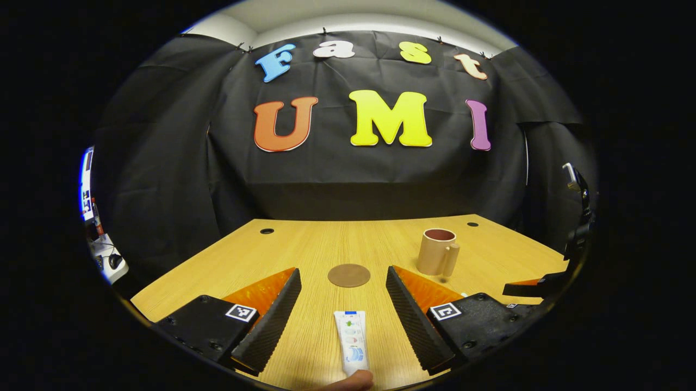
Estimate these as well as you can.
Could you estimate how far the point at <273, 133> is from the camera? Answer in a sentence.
Relative to the camera, the point at <273, 133> sits at a depth of 62.6 centimeters.
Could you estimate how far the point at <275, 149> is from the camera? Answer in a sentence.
Relative to the camera, the point at <275, 149> sits at a depth of 63.5 centimeters.
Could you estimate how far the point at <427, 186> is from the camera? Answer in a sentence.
Relative to the camera, the point at <427, 186> sits at a depth of 65.6 centimeters.
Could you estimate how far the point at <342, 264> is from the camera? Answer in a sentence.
Relative to the camera, the point at <342, 264> sits at a depth of 36.8 centimeters.
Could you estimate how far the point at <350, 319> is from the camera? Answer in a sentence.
Relative to the camera, the point at <350, 319> sits at a depth of 20.6 centimeters.
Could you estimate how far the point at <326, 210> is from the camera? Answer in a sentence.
Relative to the camera, the point at <326, 210> sits at a depth of 68.0 centimeters.
